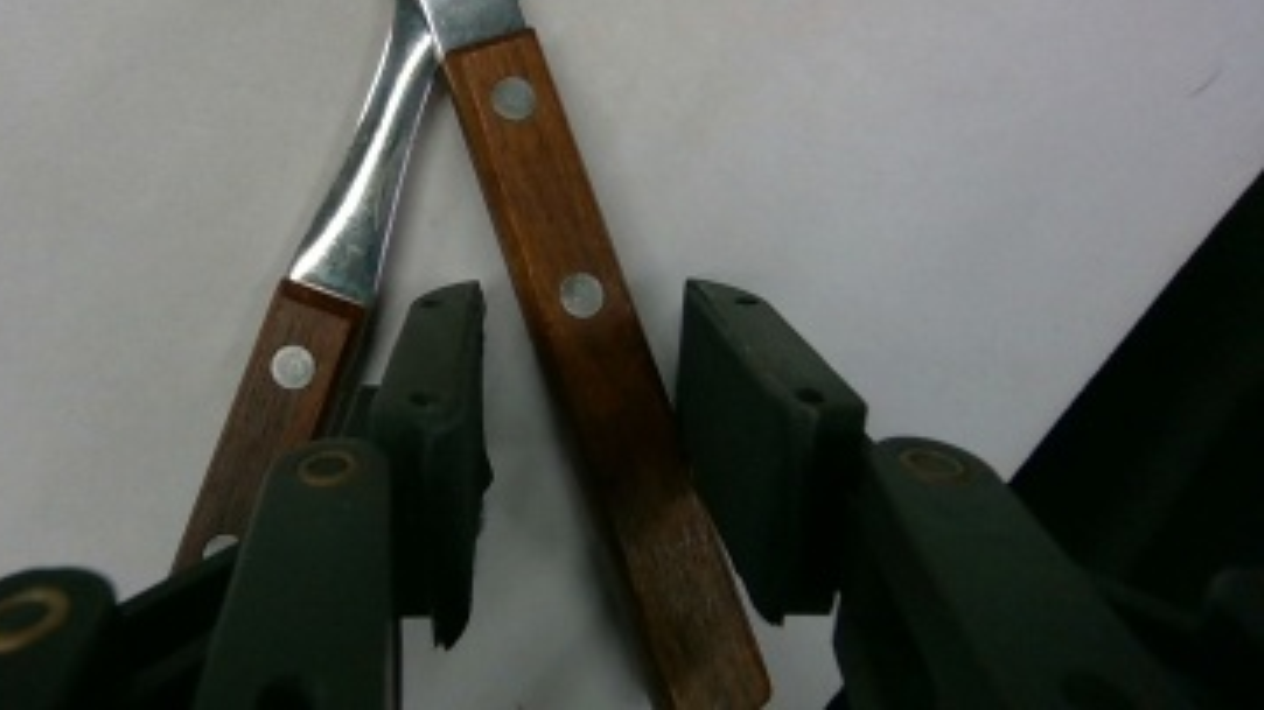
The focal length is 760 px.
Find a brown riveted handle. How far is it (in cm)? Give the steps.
Position in the image: (523, 152)
Edge pixels: (556, 397), (651, 363)
Size in pixels = √((651 - 556)² + (397 - 363)²) = 101 px
True size ≈ 1.3 cm
Depth = focal length × true size / size in pixels = 760 × 1.3 / 101 = 9.8 cm
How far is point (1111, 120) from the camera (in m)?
0.113
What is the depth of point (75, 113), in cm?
11.1
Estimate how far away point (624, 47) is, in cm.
11.2
